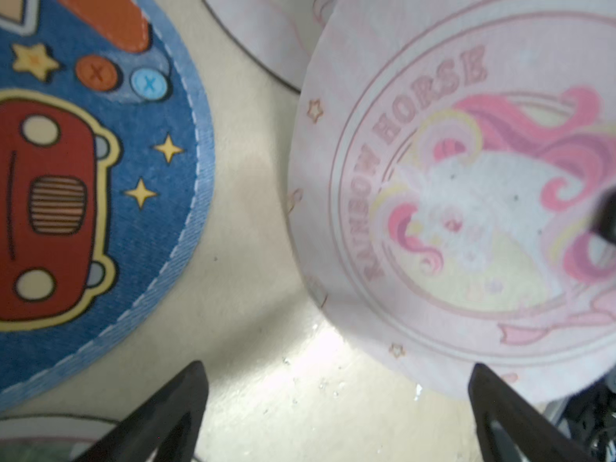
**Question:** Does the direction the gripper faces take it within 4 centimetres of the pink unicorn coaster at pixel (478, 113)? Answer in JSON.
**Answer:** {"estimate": false}

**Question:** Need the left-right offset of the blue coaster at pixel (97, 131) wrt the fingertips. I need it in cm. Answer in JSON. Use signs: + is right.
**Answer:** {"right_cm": -9.5}

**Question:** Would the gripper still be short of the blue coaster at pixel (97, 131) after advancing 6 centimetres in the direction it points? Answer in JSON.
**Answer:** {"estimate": false}

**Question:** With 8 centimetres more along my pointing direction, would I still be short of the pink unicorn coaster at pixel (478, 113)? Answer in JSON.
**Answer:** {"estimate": false}

